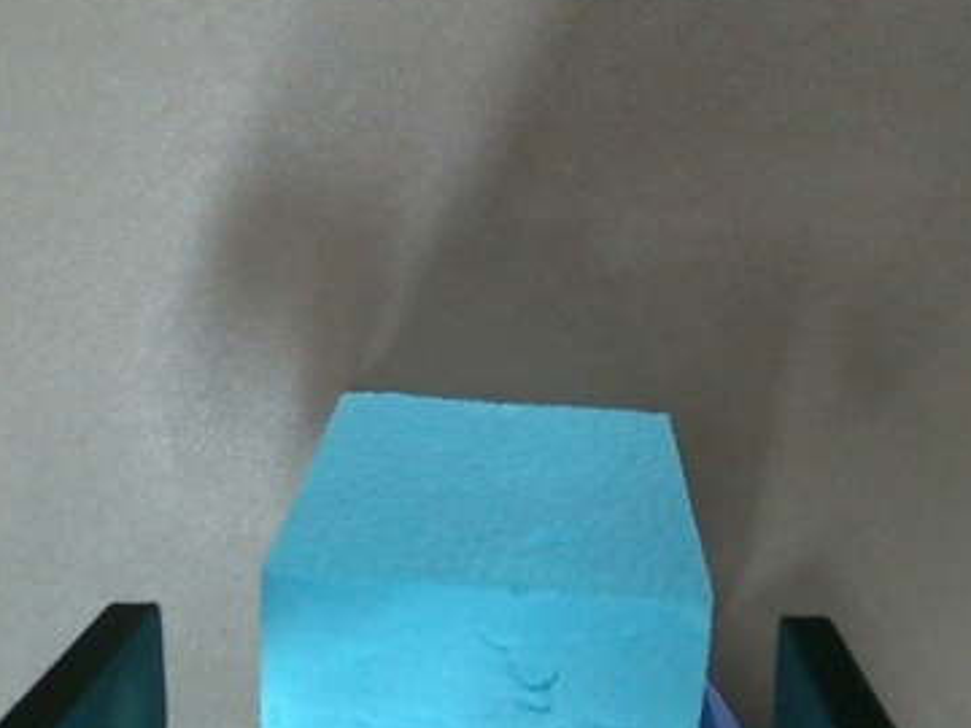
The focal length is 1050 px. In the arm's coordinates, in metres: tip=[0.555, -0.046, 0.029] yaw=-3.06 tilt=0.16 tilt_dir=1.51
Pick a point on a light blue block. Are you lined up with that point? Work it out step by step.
Light blue block: pixel (489, 599)
Spot straight below the gripper: (471, 668)
Gap right in the image ≈ 0.005 m
Gap up in the image ≈ 0.029 m
Image right, in the arm's axes = (cos(yaw), sin(yaw)) = (cos(-3.06), sin(-3.06)) = (-0.997, -0.082)
Image up, in the arm's axes = (-sin(yaw), cos(yaw)) = (0.082, -0.997)
Move = gap right · image right + gap up · image up = 0.005 · (-0.997, -0.082) + 0.029 · (0.082, -0.997) = (-0.003, -0.029) m
New position = tip + move = (0.555, -0.046) + (-0.003, -0.029) = (0.552, -0.075) m
Length of the move = √((-0.003)² + (-0.029)²) = 0.029 m
Lined up (within 0.02 m)? 0.029 ≥ 0.02, so no
